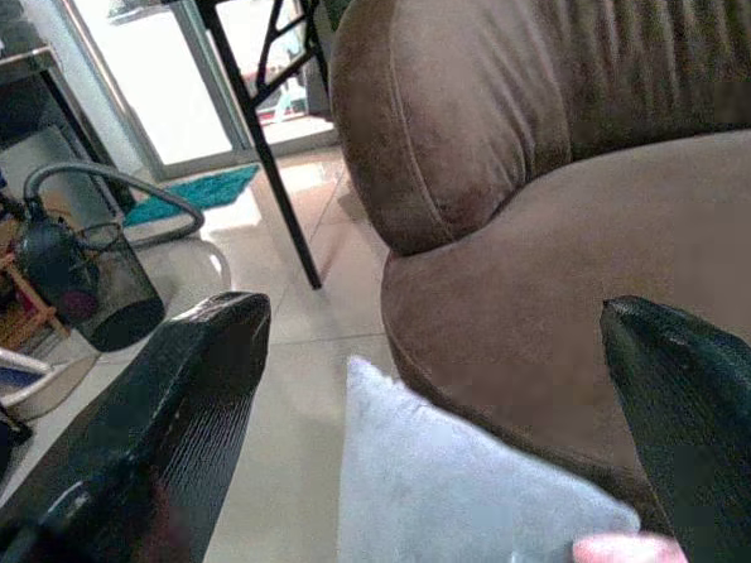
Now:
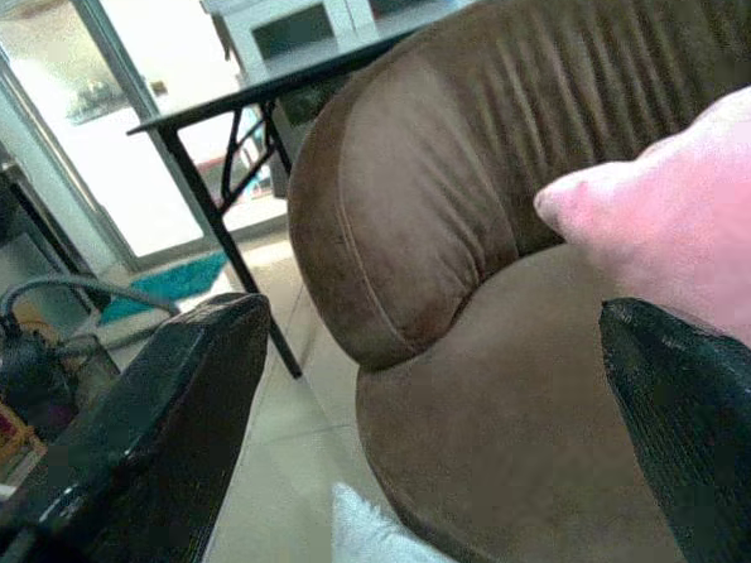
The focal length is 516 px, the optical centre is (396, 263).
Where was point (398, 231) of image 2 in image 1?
[448, 102]
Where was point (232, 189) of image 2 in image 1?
[268, 83]
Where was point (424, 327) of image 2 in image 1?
[464, 212]
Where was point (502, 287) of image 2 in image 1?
[552, 185]
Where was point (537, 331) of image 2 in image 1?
[590, 221]
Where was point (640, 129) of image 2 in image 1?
[733, 20]
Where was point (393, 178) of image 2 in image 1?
[448, 44]
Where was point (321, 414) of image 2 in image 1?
[338, 323]
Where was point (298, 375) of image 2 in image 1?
[318, 287]
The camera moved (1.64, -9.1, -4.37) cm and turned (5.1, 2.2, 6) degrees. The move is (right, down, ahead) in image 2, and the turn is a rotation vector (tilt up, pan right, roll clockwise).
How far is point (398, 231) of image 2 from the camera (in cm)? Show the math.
In image 1: (448, 102)
Lens distortion: small
With the camera's turn undone = (448, 102) rotated by (-5.1, -2.2, -6) degrees = (413, 148)
Disparity in y = 148 − 231 = -83 px
Pixels from centre = 148 − 263 = -115 px
Depth = (focal length × move down − pixels from centre × move ahead) ÷ disparity = (516 × (-9.1) − (-115) × (-4.37)) ÷ (-83) = (-4695.6 − 502.55) ÷ (-83) = -5198.15 ÷ (-83) = 62.6 cm
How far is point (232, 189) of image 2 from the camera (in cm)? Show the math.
In image 1: (268, 83)
Lens distortion: small
With the camera's turn undone = (268, 83) rotated by (-5.1, -2.2, -6) degrees = (235, 146)
Disparity in y = 146 − 189 = -43 px
Pixels from centre = 146 − 263 = -117 px
Depth = (focal length × move down − pixels from centre × move ahead) ÷ disparity = (516 × (-9.1) − (-117) × (-4.37)) ÷ (-43) = (-4695.6 − 511.29) ÷ (-43) = -5206.89 ÷ (-43) = 121.1 cm
